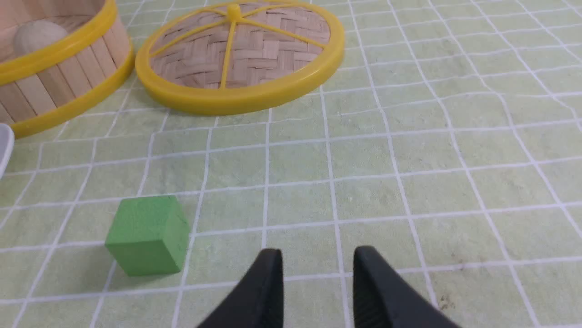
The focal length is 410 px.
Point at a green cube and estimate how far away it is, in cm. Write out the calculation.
Location: (148, 234)
Edges: (106, 238), (188, 233)
Apparent span = sqrt((188 - 106)^2 + (238 - 233)^2) = 82 px
True span: about 5.0 cm
Distance from the camera = focal length * true span / apparent span = 410 * 5.0 / 82 = 25.0 cm
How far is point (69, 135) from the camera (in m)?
0.375
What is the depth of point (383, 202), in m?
0.282
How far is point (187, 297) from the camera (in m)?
0.243
